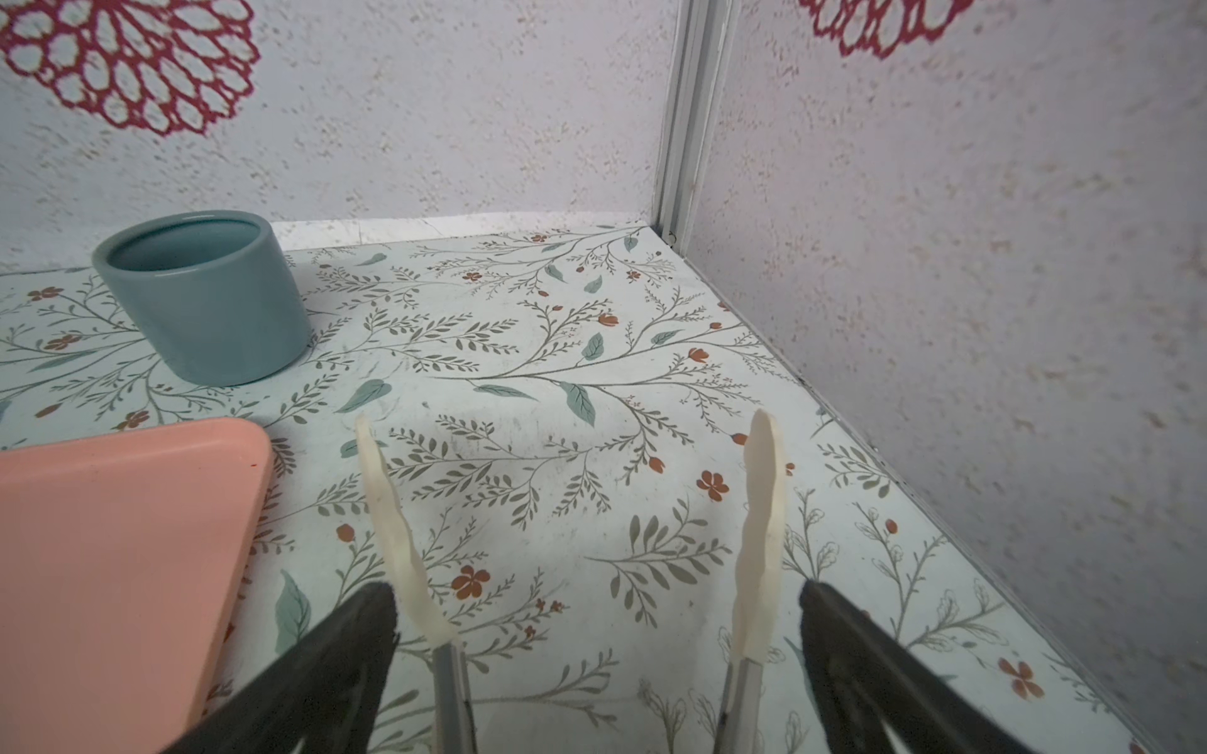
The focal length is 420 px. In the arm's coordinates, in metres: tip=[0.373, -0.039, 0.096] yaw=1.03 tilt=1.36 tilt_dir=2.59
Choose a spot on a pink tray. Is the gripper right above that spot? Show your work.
Pink tray: pixel (127, 511)
Spot straight below the gripper: (586, 725)
Error right in the image ≈ -0.207 m
Error up in the image ≈ 0.068 m
Image right, in the arm's axes = (cos(yaw), sin(yaw)) = (cos(1.03), sin(1.03)) = (0.515, 0.857)
Image up, in the arm's axes = (-sin(yaw), cos(yaw)) = (-0.857, 0.515)
Move = error right × image right + error up × image up = -0.207 × (0.515, 0.857) + 0.068 × (-0.857, 0.515) = (-0.165, -0.142) m
Goal = tip + move = (0.373, -0.039) + (-0.165, -0.142) = (0.208, -0.181) m
Length of the move = √((-0.165)² + (-0.142)²) = 0.218 m
Lined up (within 0.02 m)? 0.218 ≥ 0.02, so no
